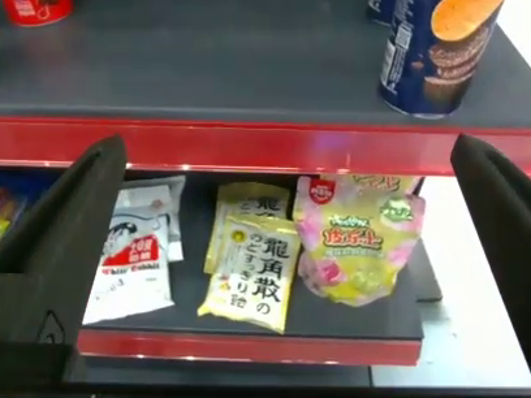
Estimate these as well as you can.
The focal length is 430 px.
**Question:** Hey, how wide's the yellow packet seen at (247, 295)? In meters, please. Answer in a sentence.
**Answer:** Side to side, the width of the yellow packet seen at (247, 295) is about 0.119 m.

**Question:** Guess how far the yellow packet seen at (247, 295) is from the lens. In meters, please. Answer in a sentence.
**Answer:** Along the camera's viewing axis, the yellow packet seen at (247, 295) is 0.666 m out.

